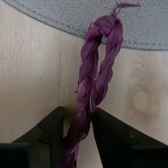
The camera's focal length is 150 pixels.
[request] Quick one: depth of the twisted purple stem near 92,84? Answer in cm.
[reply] 9.7 centimeters.
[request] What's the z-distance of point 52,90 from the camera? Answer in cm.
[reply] 10.9 centimeters.
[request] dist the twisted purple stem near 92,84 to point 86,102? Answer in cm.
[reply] 1.2 centimeters.
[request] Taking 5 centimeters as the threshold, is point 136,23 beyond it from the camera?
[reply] Yes.
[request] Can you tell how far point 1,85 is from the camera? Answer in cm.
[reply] 10.4 centimeters.
